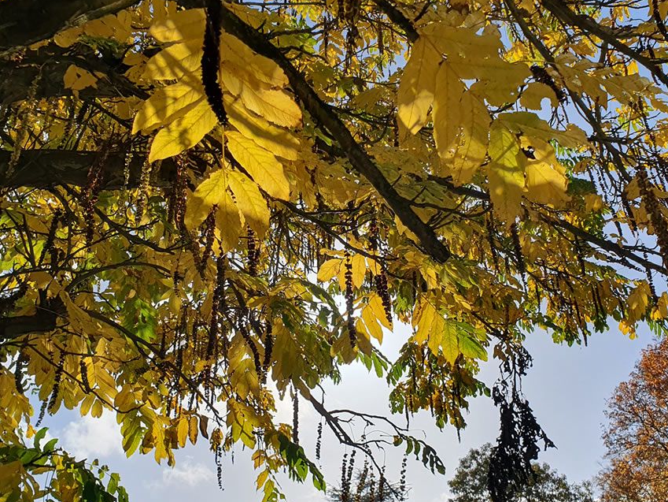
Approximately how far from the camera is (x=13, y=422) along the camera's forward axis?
117 inches

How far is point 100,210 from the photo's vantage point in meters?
2.72

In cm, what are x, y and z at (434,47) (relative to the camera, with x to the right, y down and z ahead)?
(15, -30, 84)

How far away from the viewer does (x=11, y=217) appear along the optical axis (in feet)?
8.78

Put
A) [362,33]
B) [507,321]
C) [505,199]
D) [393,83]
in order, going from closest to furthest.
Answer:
1. [505,199]
2. [393,83]
3. [362,33]
4. [507,321]

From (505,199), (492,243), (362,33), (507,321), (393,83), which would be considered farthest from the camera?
(507,321)

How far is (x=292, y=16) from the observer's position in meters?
3.76

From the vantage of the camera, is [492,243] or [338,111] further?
[338,111]

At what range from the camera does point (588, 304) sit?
175 inches

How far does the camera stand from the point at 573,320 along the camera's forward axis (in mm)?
4493

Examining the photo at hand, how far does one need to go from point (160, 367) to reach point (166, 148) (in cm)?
202

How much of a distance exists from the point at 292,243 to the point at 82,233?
1.19m

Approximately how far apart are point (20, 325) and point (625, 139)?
236 centimetres

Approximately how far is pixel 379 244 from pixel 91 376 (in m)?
1.56

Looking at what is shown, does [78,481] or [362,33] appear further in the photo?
[362,33]

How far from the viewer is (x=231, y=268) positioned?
2.94 meters

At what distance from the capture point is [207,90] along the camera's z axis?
2.30ft

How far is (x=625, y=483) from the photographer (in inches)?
689

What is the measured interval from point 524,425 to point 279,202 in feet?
8.62

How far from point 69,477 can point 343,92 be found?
230 centimetres

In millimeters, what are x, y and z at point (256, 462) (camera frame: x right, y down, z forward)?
(-484, 1314, 3558)

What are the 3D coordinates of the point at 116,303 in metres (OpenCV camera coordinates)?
(-1.63, 0.39, 4.26)
